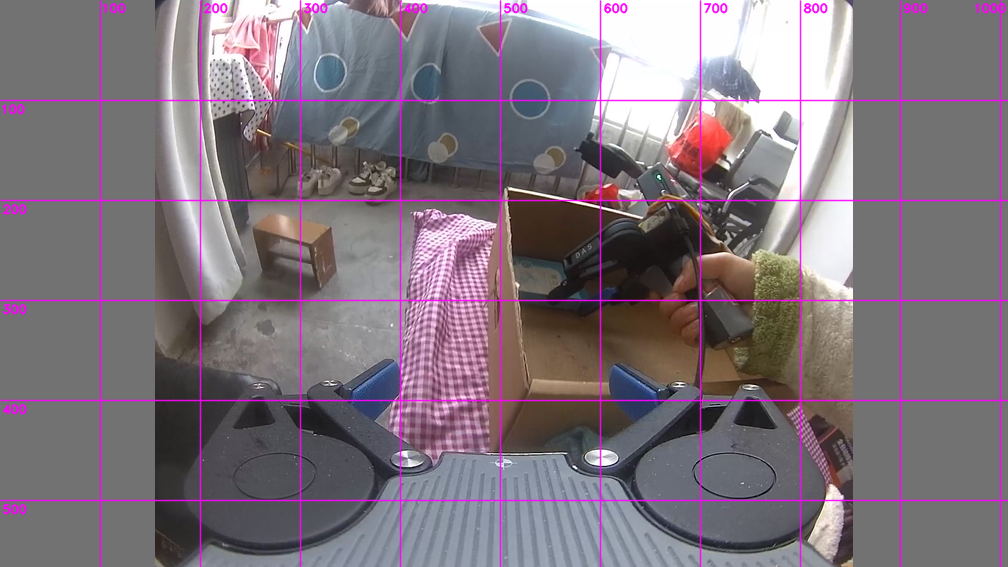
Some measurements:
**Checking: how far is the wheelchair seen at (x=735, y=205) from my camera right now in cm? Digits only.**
104.2

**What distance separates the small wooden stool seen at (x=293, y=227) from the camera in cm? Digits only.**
86.5

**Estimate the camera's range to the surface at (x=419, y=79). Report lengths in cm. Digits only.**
130.4

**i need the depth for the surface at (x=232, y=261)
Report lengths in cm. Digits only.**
72.6

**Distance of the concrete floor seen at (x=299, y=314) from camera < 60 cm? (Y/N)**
N

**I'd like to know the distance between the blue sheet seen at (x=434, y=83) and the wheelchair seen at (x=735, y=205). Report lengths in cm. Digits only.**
144.4

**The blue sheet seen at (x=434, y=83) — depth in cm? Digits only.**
132.6

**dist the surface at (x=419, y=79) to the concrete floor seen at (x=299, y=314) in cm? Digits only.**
119.0

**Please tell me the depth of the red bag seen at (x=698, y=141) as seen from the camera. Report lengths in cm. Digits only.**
116.0

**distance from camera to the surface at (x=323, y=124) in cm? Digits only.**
135.6

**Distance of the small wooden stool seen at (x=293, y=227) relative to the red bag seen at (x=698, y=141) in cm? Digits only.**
161.0

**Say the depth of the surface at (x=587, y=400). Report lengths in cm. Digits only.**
17.3

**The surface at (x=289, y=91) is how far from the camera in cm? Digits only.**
119.1

